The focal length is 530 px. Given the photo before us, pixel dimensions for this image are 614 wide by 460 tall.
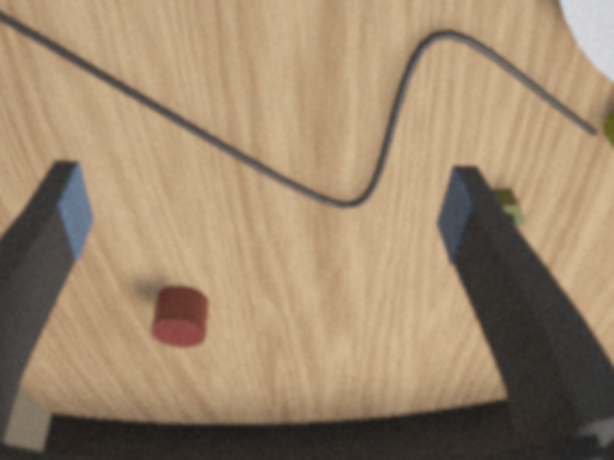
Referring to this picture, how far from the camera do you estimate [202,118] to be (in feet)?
0.917

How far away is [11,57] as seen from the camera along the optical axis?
0.792 feet

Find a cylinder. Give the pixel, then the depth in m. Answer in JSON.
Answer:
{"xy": [181, 315], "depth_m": 0.374}

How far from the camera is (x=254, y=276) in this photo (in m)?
0.386

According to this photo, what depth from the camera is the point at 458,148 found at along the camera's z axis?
30.7 centimetres

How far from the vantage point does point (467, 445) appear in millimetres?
600

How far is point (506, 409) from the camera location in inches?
24.72
